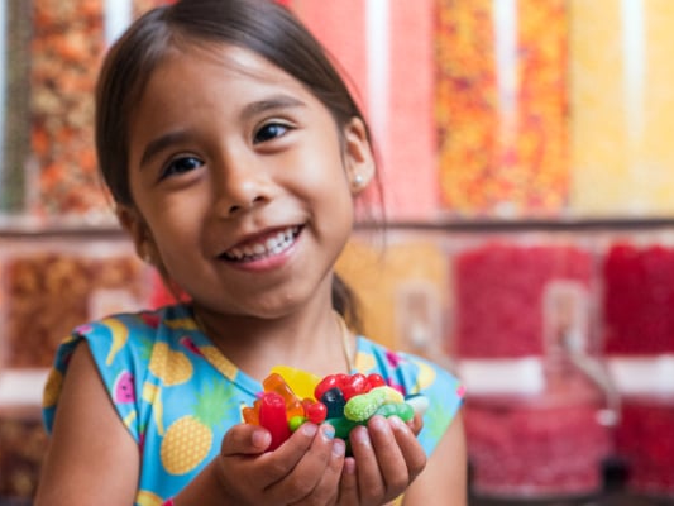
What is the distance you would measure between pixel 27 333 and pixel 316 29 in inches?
24.3

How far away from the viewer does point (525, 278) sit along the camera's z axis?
5.27 ft

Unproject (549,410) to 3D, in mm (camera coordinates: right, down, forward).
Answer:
(296, 219, 1564)

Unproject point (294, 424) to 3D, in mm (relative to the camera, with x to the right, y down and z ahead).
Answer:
(-26, 102, 670)

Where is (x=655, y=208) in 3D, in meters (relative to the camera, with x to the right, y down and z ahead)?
(0.47, -0.07, 1.65)

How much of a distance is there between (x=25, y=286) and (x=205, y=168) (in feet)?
2.74

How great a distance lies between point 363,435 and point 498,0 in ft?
3.84

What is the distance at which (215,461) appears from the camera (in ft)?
2.39

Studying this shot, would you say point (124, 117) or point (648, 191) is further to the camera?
point (648, 191)

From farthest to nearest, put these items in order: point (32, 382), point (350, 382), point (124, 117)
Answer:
1. point (32, 382)
2. point (124, 117)
3. point (350, 382)

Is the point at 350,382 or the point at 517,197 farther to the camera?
the point at 517,197

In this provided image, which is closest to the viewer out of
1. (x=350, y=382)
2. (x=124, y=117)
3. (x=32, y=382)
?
(x=350, y=382)

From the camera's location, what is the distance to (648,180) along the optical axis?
1.66 m

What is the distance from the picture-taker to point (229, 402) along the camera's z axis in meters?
0.89

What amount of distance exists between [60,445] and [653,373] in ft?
3.25

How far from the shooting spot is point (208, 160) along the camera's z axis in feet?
2.76

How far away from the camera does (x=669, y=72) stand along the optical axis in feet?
5.51

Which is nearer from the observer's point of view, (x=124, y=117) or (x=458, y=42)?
(x=124, y=117)

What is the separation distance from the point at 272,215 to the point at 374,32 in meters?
0.94

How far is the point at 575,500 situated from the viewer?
62.2 inches

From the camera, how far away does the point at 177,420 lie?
2.84ft

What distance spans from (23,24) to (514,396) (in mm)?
909

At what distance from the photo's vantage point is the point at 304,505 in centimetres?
69
